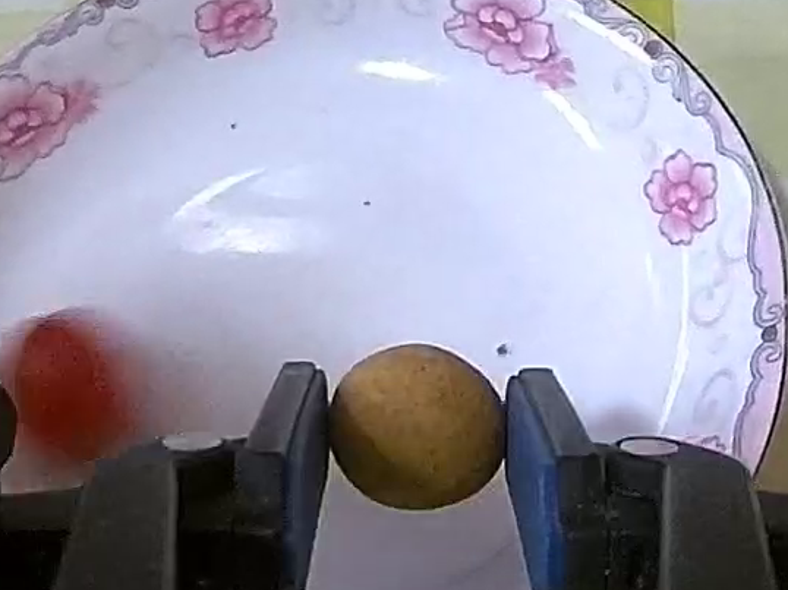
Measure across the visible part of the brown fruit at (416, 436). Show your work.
Actual span ≈ 2.2 cm
Edge pixels: (416, 344), (416, 511)
Span in the image = 511 - 344 = 167 px
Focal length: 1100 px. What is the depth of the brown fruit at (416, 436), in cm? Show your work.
Depth = focal length · actual span / span in the image = 1100 · 2.2 / 167 = 14.5 cm
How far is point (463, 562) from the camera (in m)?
0.183
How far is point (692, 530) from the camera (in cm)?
8.3
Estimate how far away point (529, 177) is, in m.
0.235
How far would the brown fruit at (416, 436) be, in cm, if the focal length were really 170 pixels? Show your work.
Depth = focal length · actual span / span in the image = 170 · 2.2 / 167 = 2.2 cm
